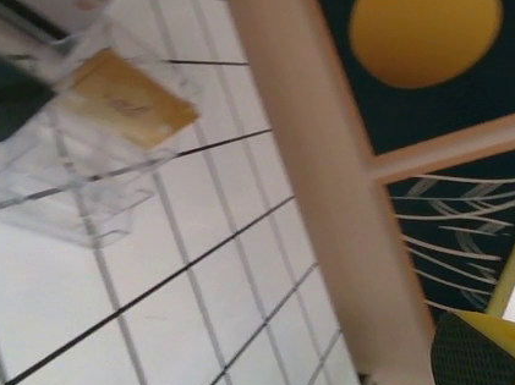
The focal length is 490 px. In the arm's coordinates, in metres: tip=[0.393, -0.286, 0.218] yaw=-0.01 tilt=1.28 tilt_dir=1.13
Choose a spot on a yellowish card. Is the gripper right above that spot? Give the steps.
Yellowish card: at (126, 100)
Where the gripper would land: left of the image
Error right in the image: about 0.082 m
Error up in the image: about 0.176 m
Image right, in the arm's axes = (cos(yaw), sin(yaw)) = (cos(-0.01), sin(-0.01)) = (1.000, -0.010)
Image up, in the arm's axes = (-sin(yaw), cos(yaw)) = (0.010, 1.000)
Move = error right * image right + error up * image up = 0.082 * (1.000, -0.010) + 0.176 * (0.010, 1.000) = (0.084, 0.175) m
Target = tip + move = (0.393, -0.286) + (0.084, 0.175) = (0.477, -0.111) m
Distance to move = sqrt(0.084^2 + 0.175^2) = 0.194 m
Lined up (within 0.02 m)? 0.194 >= 0.02, so no
